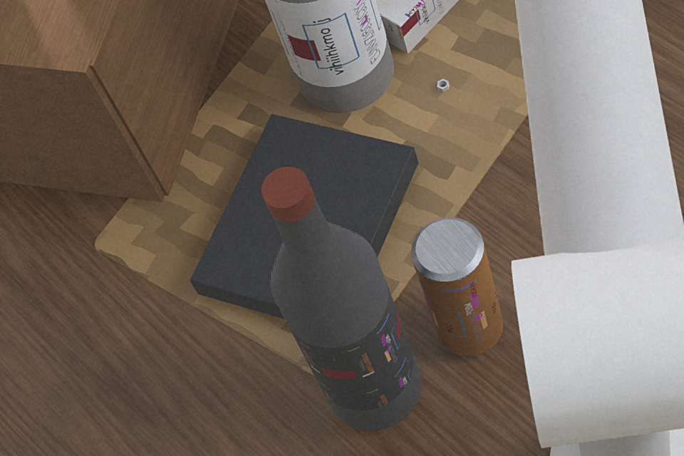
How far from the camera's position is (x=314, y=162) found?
1.253 meters

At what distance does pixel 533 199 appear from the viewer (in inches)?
48.20

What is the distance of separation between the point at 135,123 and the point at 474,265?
0.332 meters

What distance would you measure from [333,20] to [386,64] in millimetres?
108

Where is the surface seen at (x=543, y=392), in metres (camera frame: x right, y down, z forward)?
(0.083, 0.068, 0.609)

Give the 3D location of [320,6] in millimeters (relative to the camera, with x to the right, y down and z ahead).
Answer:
(-17, -177, 1180)

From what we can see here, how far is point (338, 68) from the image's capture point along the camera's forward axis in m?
1.250

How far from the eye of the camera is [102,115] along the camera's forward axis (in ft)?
3.889

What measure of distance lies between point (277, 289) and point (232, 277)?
0.220 m

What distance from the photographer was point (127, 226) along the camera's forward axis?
4.236 ft

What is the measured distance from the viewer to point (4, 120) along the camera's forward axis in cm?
123.7

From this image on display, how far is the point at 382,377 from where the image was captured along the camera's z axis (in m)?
1.077

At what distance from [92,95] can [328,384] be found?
0.976 ft

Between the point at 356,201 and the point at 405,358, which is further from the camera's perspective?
the point at 356,201

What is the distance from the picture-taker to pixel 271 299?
1194 mm

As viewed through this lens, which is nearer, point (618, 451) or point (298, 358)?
point (618, 451)

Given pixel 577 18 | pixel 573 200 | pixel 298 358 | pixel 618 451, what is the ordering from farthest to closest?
1. pixel 298 358
2. pixel 618 451
3. pixel 577 18
4. pixel 573 200
